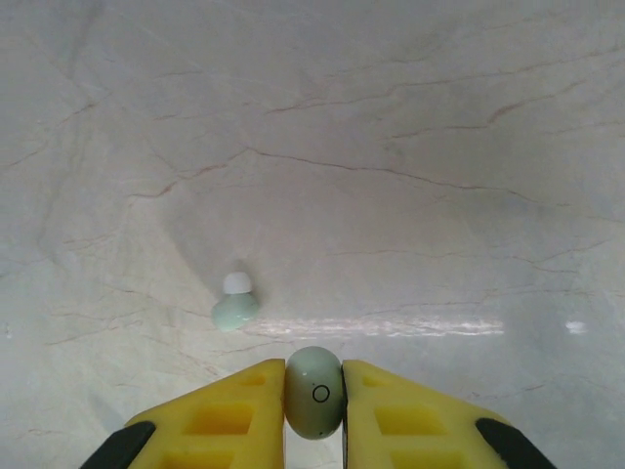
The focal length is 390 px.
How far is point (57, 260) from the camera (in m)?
0.208
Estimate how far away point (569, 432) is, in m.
0.143
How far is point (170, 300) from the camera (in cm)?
18.9
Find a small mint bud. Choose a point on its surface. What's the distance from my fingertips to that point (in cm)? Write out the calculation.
Where the fingertips would meet: pixel (314, 380), depth ≈ 9.3 cm
Small mint bud: pixel (313, 403), depth ≈ 8.5 cm
Ahead = object depth − fingertip depth = 8.5 − 9.3 = -0.8 cm
Right of the fingertips ≈ 0.0 cm
Down from the fingertips ≈ 0.2 cm
Distance = √(ahead² + right² + down²) = √((-0.8)² + 0.0² + 0.2²) = 0.8 cm
